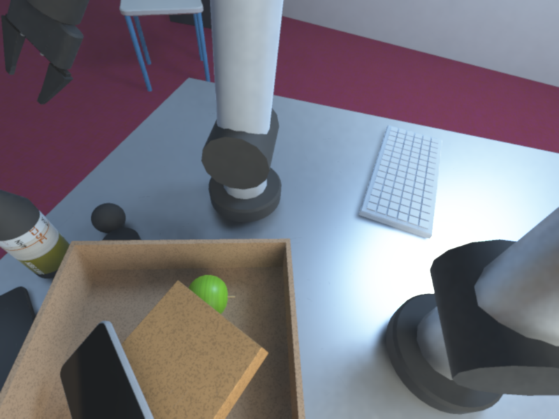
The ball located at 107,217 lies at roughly 0.469m from the camera.
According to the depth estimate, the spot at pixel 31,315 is 0.403m from the camera.
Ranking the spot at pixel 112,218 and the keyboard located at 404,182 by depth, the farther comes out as the keyboard located at 404,182.
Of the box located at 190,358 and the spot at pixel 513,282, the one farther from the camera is the box located at 190,358.
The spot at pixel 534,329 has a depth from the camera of 0.233m.
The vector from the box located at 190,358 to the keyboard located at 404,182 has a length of 0.499m.
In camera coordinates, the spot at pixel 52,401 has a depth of 0.348m.
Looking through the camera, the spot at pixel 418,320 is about 0.399m away.
